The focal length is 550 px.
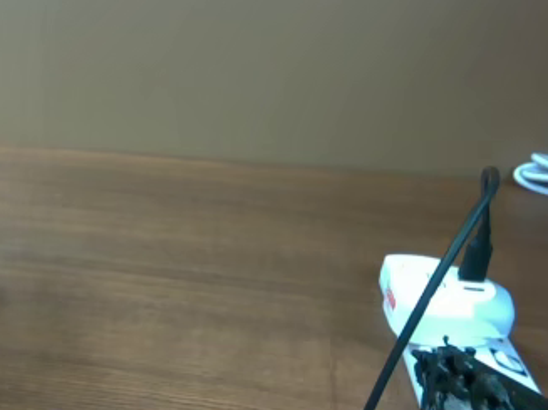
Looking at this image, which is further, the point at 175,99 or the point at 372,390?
the point at 175,99

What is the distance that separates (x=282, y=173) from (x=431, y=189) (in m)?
0.160

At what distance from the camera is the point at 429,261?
0.450m

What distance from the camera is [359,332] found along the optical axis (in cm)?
40.6

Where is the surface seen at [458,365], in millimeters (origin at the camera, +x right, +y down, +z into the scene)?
(28, 25, 95)

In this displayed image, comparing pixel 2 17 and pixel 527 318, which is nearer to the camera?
pixel 527 318

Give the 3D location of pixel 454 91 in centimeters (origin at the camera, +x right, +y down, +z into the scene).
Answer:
(19.0, -12.4, 62.7)

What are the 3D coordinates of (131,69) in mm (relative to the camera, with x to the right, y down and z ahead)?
(-159, -152, 585)

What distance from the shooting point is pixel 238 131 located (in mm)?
630

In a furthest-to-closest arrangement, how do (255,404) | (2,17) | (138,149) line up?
(138,149), (2,17), (255,404)

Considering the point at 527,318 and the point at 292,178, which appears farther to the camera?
the point at 292,178

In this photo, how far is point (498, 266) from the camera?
51.1 centimetres

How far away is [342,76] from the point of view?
1.996ft

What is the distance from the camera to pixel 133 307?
1.278 feet

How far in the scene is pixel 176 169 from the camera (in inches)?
23.81

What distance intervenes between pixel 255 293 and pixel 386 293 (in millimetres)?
96

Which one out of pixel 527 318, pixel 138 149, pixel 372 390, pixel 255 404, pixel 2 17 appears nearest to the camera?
pixel 255 404

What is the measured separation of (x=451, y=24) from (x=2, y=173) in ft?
1.630

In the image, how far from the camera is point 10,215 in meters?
0.474

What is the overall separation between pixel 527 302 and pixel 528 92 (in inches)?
10.42

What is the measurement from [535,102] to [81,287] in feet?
1.690

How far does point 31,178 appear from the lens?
21.34 inches

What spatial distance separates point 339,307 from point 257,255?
8.4cm
